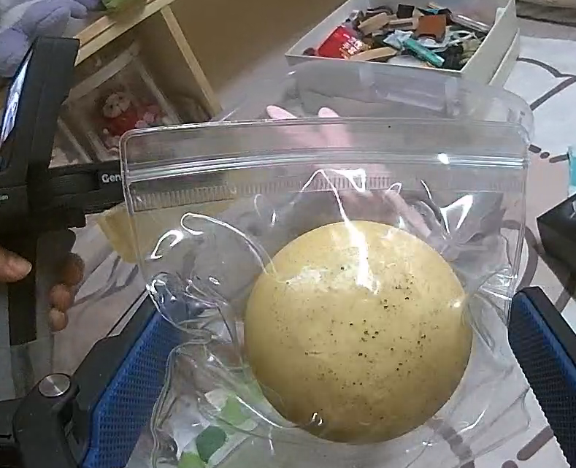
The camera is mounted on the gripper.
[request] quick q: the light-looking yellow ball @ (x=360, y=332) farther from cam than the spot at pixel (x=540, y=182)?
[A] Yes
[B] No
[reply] B
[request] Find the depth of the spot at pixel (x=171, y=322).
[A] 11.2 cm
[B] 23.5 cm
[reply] A
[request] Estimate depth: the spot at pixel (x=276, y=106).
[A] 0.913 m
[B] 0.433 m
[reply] B
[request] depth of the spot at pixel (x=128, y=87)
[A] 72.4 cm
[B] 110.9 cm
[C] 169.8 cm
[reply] A
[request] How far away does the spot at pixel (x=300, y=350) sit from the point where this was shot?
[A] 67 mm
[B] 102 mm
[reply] B
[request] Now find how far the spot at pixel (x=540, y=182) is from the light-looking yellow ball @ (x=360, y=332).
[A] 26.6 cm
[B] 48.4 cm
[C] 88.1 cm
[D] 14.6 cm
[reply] B
